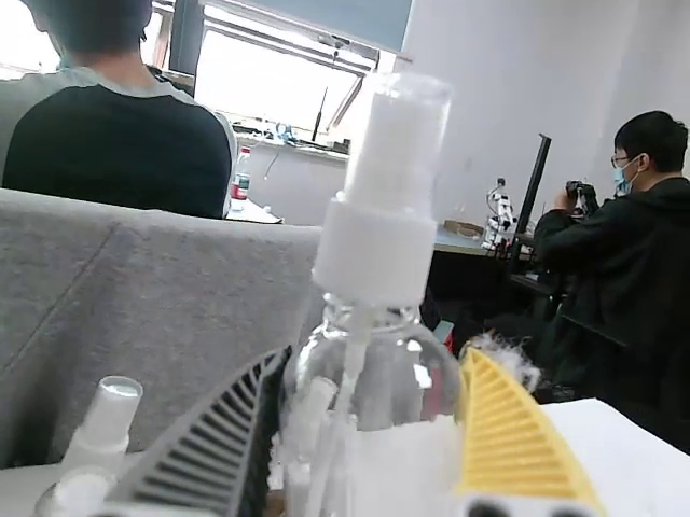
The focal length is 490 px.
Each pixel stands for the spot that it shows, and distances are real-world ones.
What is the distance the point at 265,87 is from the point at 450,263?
4.427 feet

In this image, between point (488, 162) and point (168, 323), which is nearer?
point (168, 323)

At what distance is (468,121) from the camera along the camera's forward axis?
288.0 centimetres

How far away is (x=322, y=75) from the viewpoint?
2631 mm

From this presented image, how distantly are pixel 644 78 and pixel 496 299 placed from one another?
1.90 meters

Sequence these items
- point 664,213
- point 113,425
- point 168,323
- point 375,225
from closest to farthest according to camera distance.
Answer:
point 375,225, point 113,425, point 168,323, point 664,213

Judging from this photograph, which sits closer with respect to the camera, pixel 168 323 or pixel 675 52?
pixel 168 323

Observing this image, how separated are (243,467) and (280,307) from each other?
0.32 m

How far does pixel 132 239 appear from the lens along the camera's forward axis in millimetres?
341

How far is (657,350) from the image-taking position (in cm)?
142.9

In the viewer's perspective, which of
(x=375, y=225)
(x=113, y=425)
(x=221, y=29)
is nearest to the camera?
(x=375, y=225)

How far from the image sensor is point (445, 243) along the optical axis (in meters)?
2.09

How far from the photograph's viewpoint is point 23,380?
0.35 meters

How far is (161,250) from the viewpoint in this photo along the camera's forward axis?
0.35 metres

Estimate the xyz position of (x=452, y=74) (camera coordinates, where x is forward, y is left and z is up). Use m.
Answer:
(2.808, -0.610, 1.063)

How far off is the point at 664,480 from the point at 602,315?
1140 mm

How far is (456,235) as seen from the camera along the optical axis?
2376mm

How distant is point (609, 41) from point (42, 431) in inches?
138.87

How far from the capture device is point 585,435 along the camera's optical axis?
0.54 metres

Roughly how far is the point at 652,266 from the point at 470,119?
1.70 m

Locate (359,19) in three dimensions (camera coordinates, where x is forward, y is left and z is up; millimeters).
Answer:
(2659, -73, 1305)

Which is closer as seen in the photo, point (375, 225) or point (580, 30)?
point (375, 225)

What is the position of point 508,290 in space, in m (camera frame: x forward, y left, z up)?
(2.041, -0.679, -0.129)
